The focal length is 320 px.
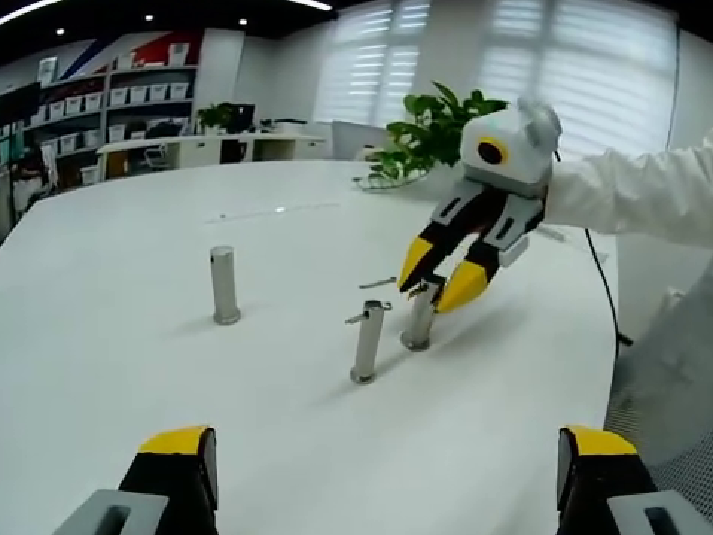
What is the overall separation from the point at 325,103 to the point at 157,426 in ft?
14.117

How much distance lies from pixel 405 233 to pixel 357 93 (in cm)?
345.0

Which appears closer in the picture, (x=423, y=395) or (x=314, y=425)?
(x=314, y=425)

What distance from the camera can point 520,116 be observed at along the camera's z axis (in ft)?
0.698

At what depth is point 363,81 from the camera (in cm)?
324.8

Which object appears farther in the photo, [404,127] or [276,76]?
[276,76]

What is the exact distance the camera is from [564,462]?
2.87 inches

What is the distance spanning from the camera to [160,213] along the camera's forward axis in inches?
19.56

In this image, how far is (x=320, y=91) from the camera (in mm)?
3826

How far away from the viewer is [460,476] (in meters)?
0.151

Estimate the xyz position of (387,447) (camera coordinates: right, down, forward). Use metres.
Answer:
(0.018, 0.109, 0.169)

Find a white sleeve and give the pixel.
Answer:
(660,187)

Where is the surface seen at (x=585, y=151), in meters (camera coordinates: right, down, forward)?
(1.638, -0.901, 1.747)

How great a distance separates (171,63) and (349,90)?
2.920m

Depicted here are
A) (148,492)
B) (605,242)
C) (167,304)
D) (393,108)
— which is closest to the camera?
(148,492)

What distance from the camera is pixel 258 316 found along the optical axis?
0.274m

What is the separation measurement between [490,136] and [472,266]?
10.5cm

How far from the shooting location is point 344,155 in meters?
1.710
